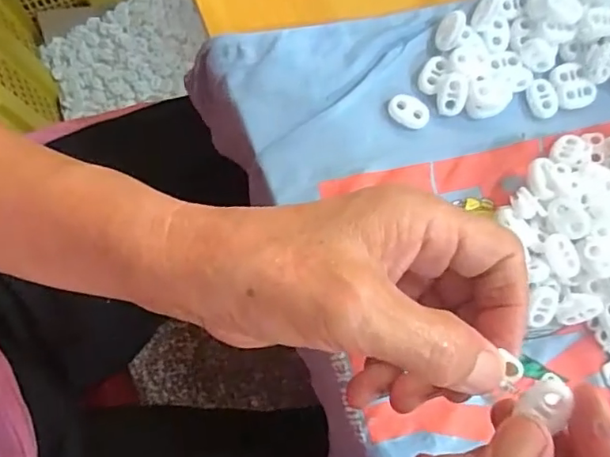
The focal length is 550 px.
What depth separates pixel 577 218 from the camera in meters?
0.277

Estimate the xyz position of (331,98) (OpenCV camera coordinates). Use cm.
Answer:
(1.5, -7.1, 30.5)

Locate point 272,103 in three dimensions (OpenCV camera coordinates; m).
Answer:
(-0.018, -0.068, 0.302)

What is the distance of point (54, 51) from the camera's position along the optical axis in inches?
32.20

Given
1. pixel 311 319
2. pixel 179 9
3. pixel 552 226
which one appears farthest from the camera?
pixel 179 9

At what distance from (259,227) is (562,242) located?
170 mm

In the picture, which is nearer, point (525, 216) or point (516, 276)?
point (516, 276)

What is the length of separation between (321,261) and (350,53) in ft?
0.566

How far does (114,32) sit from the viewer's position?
2.681 feet

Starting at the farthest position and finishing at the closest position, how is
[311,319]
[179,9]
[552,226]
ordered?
[179,9] → [552,226] → [311,319]

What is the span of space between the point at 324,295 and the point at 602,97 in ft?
0.767

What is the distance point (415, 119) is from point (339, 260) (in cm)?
15.3

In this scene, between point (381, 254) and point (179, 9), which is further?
point (179, 9)

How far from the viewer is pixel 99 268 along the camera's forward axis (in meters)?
0.210

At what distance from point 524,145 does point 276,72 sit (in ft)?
0.462

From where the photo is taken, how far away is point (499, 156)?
303 mm

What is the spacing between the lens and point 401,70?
0.309 metres

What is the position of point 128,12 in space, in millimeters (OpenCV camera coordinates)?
(-265, -325, 828)

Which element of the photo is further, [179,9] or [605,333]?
[179,9]

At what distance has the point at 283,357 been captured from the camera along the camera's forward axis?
784 mm

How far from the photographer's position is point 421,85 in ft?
1.005

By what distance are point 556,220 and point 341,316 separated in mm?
166

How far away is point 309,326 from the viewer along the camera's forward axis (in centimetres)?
17.3
